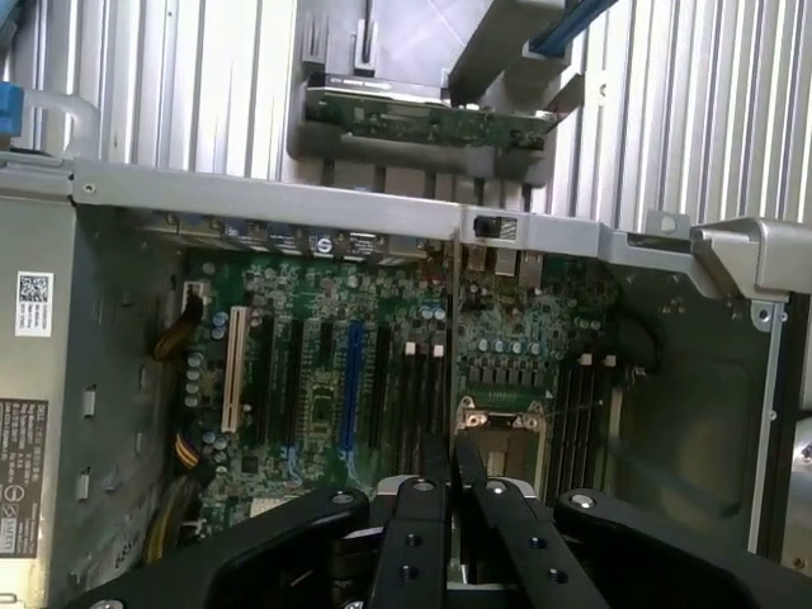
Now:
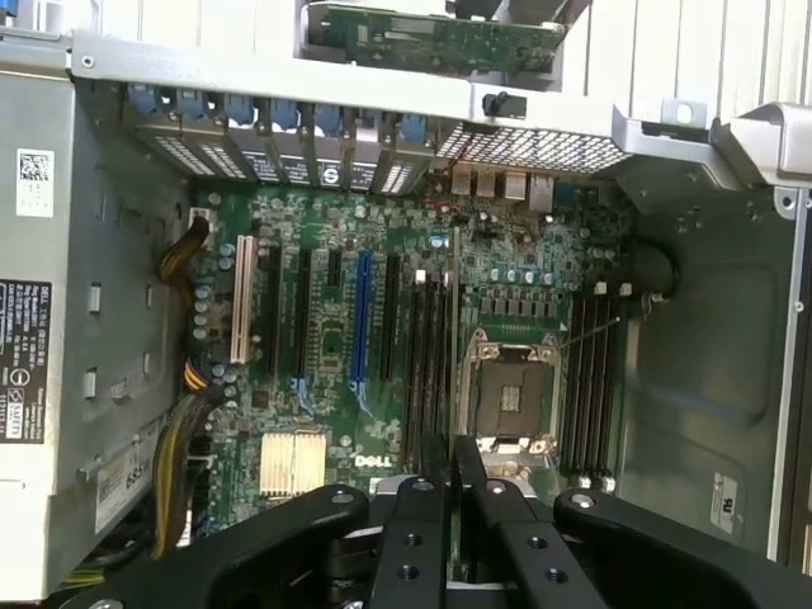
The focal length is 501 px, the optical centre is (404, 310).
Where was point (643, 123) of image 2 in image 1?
[629, 234]
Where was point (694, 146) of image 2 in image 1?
[677, 256]
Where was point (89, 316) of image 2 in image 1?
[84, 421]
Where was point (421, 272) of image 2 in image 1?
[411, 343]
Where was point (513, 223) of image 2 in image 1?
[502, 294]
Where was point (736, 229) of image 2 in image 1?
[716, 323]
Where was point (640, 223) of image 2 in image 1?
[625, 295]
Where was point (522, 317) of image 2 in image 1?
[508, 385]
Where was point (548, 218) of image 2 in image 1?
[537, 291]
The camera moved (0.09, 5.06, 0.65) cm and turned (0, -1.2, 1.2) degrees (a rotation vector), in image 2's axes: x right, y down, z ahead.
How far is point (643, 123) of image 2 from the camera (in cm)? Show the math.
Match in image 1: (629, 234)
Lens distortion: small
With the camera's turn undone = (629, 234) rotated by (0, 1.2, -1.2) degrees = (640, 228)
Shift in y = 228 - 123 = 105 px
Pixels from centre = 228 - 310 = -82 px
Depth = (focal length * move down - pixels from centre * move ahead) / shift = (501 * 5.06 - (-82) * 0.65) / 105 = (2535.06 - (-53.3)) / 105 = 2588.36 / 105 = 24.7 cm
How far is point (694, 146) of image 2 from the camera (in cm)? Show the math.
Match in image 1: (677, 256)
Lens distortion: small
With the camera's turn undone = (677, 256) rotated by (0, 1.2, -1.2) degrees = (690, 249)
Shift in y = 249 - 146 = 103 px
Pixels from centre = 249 - 310 = -61 px
Depth = (focal length * move down - pixels from centre * move ahead) / shift = (501 * 5.06 - (-61) * 0.65) / 103 = (2535.06 - (-39.65)) / 103 = 2574.71 / 103 = 25.0 cm
